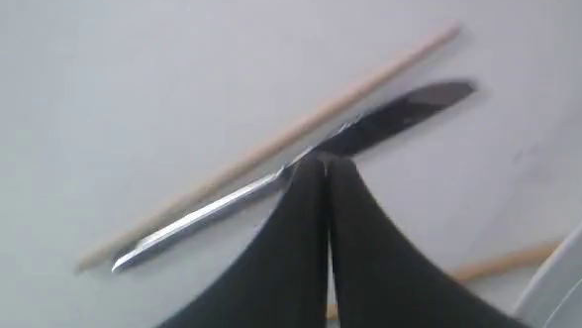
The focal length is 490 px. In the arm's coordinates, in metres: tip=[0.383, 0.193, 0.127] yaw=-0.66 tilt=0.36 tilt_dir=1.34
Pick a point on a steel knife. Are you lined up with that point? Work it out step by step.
Steel knife: at (391, 122)
Going straight down, the gripper lands at: (354, 151)
Error right in the picture ≈ 0.018 m
Error up in the picture ≈ 0.016 m
Picture right, in the arm's axes = (cos(yaw), sin(yaw)) = (cos(-0.66), sin(-0.66)) = (0.790, -0.613)
Picture up, in the arm's axes = (-sin(yaw), cos(yaw)) = (0.613, 0.790)
Move = error right × picture right + error up × picture up = 0.018 × (0.790, -0.613) + 0.016 × (0.613, 0.790) = (0.024, 0.002) m
Goal = tip + move = (0.383, 0.193) + (0.024, 0.002) = (0.407, 0.195) m
Distance to move = √(0.024² + 0.002²) = 0.024 m
Lined up (within 0.02 m)? 0.024 ≥ 0.02, so no
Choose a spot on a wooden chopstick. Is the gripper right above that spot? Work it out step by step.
Wooden chopstick: at (277, 141)
Going straight down, the gripper lands at: (354, 151)
Error right in the picture ≈ -0.039 m
Error up in the picture ≈ 0.005 m
Picture right, in the arm's axes = (cos(yaw), sin(yaw)) = (cos(-0.66), sin(-0.66)) = (0.790, -0.613)
Picture up, in the arm's axes = (-sin(yaw), cos(yaw)) = (0.613, 0.790)
Move = error right × picture right + error up × picture up = -0.039 × (0.790, -0.613) + 0.005 × (0.613, 0.790) = (-0.028, 0.028) m
Goal = tip + move = (0.383, 0.193) + (-0.028, 0.028) = (0.355, 0.221) m
Distance to move = √((-0.028)² + 0.028²) = 0.040 m
Lined up (within 0.02 m)? 0.040 ≥ 0.02, so no
